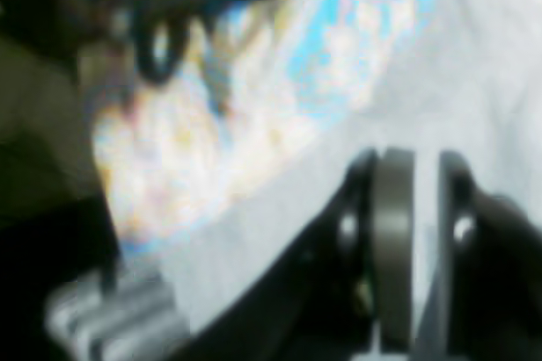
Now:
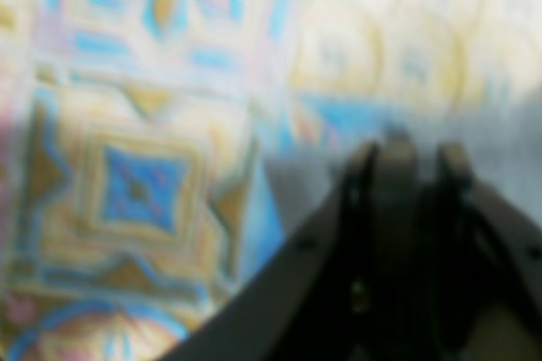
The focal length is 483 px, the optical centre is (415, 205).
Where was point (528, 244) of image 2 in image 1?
on the gripper
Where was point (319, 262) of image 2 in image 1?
on the gripper
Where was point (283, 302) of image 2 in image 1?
on the gripper
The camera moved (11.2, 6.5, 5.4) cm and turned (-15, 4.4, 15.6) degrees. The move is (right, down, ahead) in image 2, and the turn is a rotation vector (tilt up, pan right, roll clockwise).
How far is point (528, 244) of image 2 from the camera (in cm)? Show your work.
Match in image 1: it moves with the camera, so can't triangulate
Depth by eye ≈ 8.4 cm
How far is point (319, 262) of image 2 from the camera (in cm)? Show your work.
Match in image 1: it moves with the camera, so can't triangulate
Depth by eye ≈ 8.1 cm
